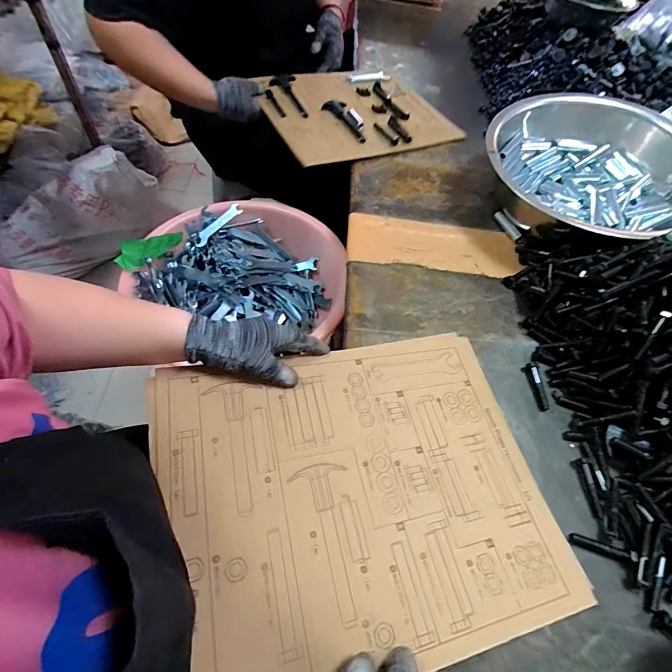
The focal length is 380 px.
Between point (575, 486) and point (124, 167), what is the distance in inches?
57.35

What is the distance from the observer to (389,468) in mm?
387

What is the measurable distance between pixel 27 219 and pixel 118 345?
50.70 inches

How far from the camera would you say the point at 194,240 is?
695mm

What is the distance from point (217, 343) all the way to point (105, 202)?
3.845ft

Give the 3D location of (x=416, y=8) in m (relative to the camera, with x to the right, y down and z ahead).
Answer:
(0.277, -1.127, 1.292)

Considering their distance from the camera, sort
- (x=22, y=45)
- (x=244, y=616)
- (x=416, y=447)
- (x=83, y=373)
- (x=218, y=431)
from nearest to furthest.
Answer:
(x=244, y=616) < (x=218, y=431) < (x=416, y=447) < (x=83, y=373) < (x=22, y=45)

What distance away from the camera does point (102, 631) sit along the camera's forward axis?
0.638 ft

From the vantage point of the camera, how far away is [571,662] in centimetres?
33.5

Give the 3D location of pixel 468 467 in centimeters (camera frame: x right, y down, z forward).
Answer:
(14.3, 14.3, 40.7)

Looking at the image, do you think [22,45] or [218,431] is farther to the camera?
[22,45]

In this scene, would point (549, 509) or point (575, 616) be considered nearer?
point (575, 616)

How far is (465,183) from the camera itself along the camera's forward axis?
27.81 inches

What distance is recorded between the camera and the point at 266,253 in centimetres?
75.1

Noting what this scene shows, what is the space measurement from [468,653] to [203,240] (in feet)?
2.28

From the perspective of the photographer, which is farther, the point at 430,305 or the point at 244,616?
the point at 430,305

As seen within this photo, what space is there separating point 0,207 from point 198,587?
1516 mm

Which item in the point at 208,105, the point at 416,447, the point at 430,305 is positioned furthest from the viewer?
the point at 208,105

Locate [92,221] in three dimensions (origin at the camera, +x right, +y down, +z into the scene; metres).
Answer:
(-0.814, -0.383, 1.254)

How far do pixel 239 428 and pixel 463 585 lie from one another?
25.3cm

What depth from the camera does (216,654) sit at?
27.9 centimetres

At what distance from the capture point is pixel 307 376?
0.42 metres

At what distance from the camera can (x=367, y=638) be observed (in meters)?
0.30
